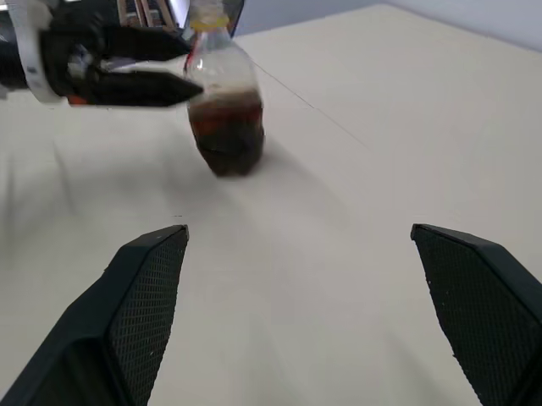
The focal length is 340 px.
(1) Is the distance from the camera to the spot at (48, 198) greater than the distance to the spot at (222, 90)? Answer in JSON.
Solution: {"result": true}
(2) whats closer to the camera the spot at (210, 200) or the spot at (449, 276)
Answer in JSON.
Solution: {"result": "spot at (449, 276)"}
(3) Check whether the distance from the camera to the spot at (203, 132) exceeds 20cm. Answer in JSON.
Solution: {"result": true}
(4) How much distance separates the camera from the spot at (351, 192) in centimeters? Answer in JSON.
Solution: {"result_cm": 30.8}
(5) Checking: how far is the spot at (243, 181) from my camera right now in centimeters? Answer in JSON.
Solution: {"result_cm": 32.9}
